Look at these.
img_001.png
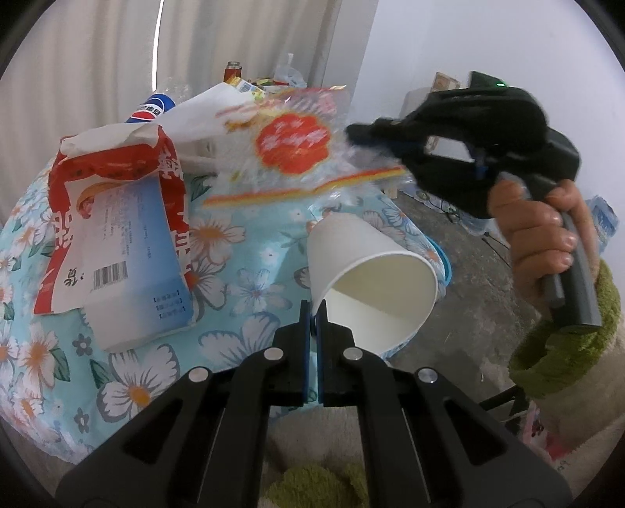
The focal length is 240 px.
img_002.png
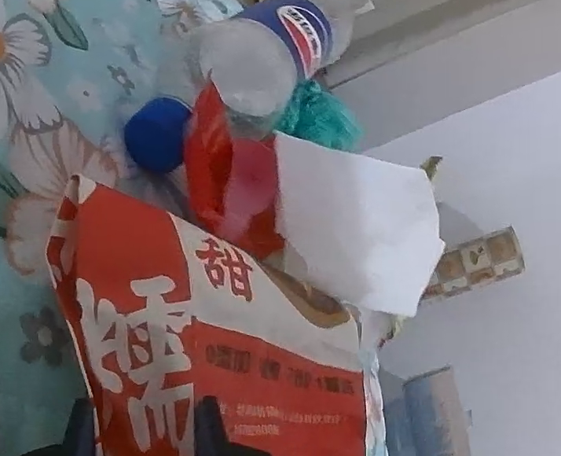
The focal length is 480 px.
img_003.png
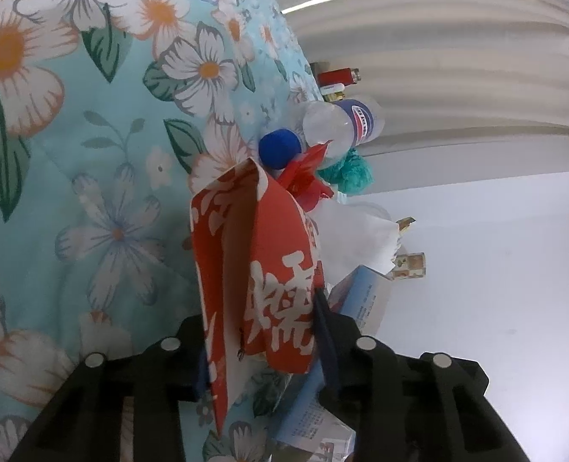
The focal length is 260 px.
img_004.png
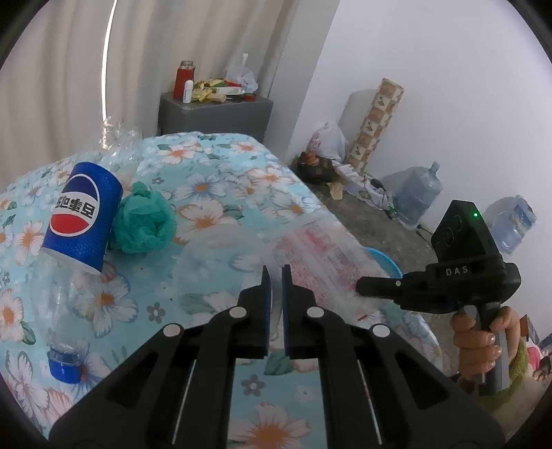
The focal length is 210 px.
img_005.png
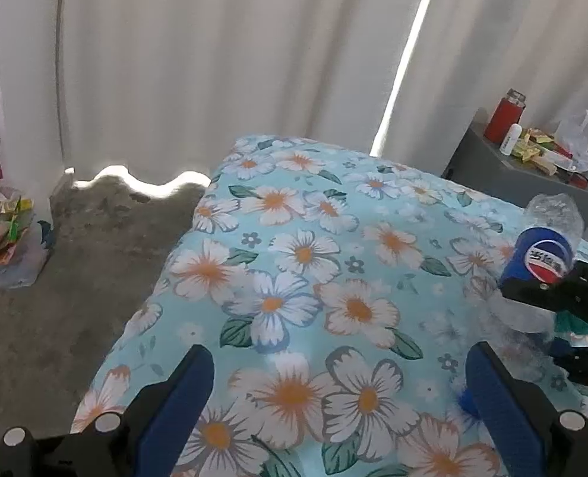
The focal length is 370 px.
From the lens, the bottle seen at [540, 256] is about 25.9 cm away.
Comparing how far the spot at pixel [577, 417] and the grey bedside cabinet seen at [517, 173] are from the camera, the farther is the grey bedside cabinet seen at [517, 173].
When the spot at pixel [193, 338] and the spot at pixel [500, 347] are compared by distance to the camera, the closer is the spot at pixel [193, 338].
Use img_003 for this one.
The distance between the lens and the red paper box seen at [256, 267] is 8.9 cm.
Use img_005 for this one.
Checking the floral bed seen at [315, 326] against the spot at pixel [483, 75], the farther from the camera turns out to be the spot at pixel [483, 75].
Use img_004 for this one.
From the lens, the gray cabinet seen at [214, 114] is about 82.4 cm away.
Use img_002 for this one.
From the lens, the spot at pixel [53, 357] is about 12.4 cm away.
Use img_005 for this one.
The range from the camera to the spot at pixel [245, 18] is 91.3 cm.
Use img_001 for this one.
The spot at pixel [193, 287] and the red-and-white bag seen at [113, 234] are 7.5 cm apart.
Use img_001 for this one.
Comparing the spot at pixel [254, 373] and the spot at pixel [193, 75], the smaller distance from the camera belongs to the spot at pixel [254, 373].
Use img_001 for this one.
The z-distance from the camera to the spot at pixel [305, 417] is 16.0 cm.
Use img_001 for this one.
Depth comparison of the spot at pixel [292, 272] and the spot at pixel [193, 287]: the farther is the spot at pixel [292, 272].
